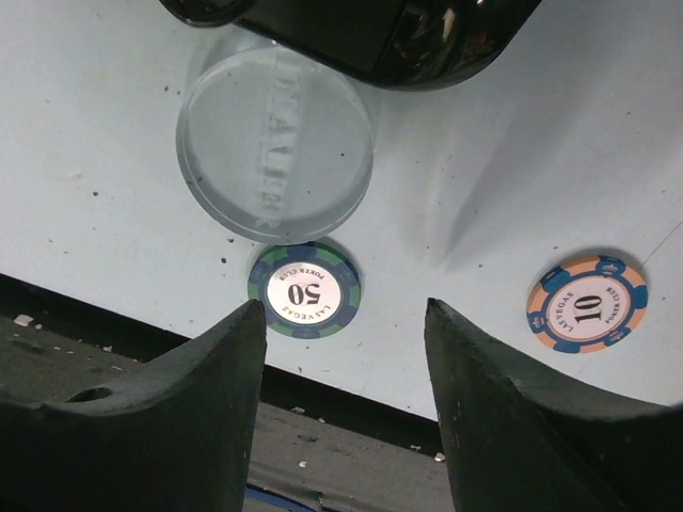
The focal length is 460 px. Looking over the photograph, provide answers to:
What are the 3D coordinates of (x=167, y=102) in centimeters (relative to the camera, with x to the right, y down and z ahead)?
(-5.1, -4.5, 13.6)

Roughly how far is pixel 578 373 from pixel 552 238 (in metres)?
0.06

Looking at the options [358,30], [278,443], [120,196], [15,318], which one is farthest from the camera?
[278,443]

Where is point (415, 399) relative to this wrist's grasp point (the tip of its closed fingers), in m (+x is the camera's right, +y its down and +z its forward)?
(0.029, 0.041, 0.039)

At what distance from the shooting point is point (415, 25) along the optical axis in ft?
0.33

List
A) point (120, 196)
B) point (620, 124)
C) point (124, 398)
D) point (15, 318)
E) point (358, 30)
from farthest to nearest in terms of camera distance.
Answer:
point (15, 318) → point (120, 196) → point (620, 124) → point (358, 30) → point (124, 398)

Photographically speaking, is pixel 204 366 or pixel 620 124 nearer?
pixel 204 366

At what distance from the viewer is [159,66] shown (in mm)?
131

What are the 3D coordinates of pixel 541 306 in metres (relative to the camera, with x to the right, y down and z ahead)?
(0.070, 0.018, 0.159)

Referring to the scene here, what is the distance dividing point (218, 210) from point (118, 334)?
7.5 centimetres

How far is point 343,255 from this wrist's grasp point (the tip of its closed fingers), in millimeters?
19

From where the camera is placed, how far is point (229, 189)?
5.63 inches

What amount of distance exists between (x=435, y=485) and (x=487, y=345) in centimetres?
13.9

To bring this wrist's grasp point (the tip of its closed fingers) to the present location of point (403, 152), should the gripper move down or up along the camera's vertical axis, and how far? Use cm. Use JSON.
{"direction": "up", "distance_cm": 4.9}

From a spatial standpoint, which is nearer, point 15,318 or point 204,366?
point 204,366

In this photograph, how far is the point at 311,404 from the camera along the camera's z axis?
7.55 inches

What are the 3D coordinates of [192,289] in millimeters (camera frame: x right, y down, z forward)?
(-54, 12, 168)

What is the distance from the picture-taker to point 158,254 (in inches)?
6.34

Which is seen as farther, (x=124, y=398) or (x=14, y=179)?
(x=14, y=179)

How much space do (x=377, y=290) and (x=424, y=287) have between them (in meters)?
0.02

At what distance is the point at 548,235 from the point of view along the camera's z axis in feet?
0.49

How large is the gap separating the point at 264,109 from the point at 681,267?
0.14 meters

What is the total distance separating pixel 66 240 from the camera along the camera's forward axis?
16.1 cm

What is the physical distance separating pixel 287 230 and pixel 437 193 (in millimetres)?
49

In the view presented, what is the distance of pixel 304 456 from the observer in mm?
206

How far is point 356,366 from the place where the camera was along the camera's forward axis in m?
0.18

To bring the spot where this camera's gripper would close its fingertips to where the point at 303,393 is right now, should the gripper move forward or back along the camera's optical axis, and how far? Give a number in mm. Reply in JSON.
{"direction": "forward", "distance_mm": 41}
